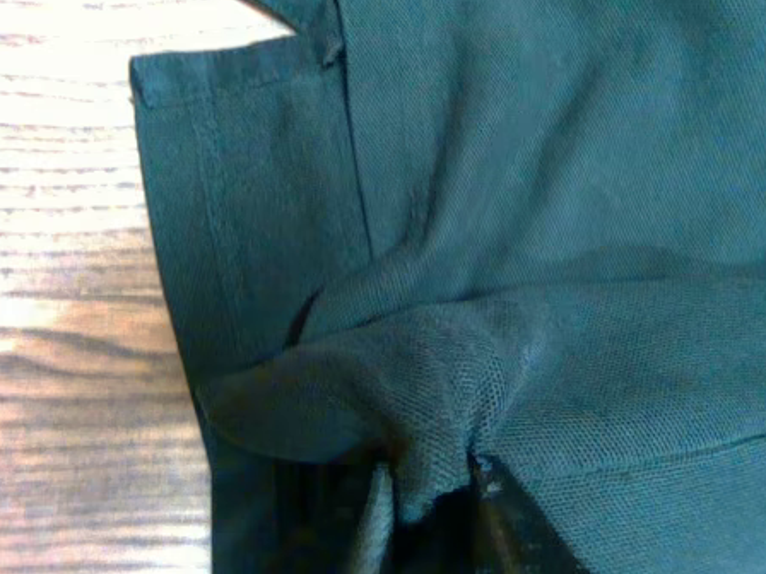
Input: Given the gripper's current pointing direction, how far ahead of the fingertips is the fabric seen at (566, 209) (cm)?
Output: Around 6.5 centimetres forward.
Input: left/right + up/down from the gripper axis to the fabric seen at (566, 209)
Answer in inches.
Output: Move 1.3 inches to the right and 1.0 inches up.
